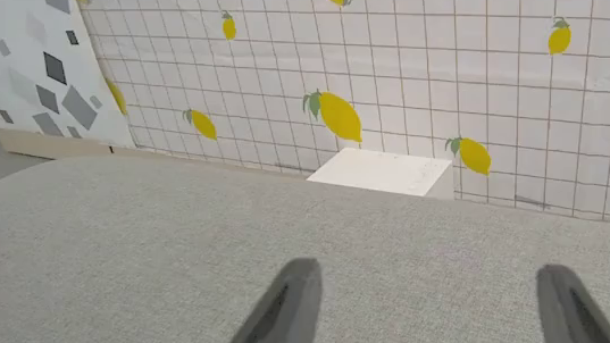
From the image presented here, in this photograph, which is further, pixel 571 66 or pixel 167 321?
pixel 571 66

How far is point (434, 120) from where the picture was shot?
3.075ft

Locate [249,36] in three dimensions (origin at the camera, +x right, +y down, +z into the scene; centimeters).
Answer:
(-9.4, -24.1, 107.5)

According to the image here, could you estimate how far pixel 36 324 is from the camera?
355 mm

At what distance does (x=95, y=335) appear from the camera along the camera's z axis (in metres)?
0.33

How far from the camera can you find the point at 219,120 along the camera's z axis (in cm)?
122.2

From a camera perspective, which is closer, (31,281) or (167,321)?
(167,321)

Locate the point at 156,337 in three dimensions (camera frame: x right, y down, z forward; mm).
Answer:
(-80, 92, 319)

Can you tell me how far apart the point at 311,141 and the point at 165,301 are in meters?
0.78

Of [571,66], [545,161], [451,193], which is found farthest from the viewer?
[451,193]

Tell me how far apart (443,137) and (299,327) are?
888mm

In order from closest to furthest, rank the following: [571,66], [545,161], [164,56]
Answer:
[571,66], [545,161], [164,56]

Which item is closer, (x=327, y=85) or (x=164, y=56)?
(x=327, y=85)

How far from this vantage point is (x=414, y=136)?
974 mm

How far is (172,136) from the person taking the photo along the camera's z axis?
1.33 m

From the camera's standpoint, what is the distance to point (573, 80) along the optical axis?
0.78 meters

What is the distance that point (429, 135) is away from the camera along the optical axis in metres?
0.95

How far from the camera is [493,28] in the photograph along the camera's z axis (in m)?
0.81

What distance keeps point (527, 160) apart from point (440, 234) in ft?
1.86

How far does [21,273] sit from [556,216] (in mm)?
378

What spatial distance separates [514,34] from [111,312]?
2.219 ft

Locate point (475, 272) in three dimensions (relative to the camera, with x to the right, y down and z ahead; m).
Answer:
(0.102, 0.060, 0.322)

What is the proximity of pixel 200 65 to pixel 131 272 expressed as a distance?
83.8 centimetres
